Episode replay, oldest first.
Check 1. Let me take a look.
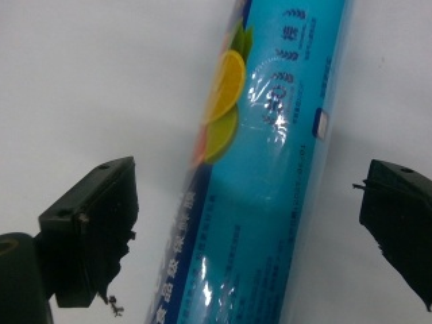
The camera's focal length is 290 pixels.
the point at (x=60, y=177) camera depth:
179 mm.
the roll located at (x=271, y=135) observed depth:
110 mm.
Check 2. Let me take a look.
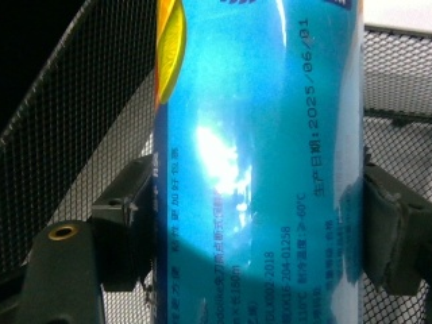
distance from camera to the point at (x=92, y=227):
66 mm.
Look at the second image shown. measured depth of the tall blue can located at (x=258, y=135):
62 mm.
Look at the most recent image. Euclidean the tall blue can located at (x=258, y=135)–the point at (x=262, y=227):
20 mm.
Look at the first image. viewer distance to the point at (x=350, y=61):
171 mm.
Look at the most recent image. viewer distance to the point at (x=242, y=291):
61 mm.
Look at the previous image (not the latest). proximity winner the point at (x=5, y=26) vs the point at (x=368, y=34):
The point at (x=368, y=34).
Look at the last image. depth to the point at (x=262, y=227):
62 mm.
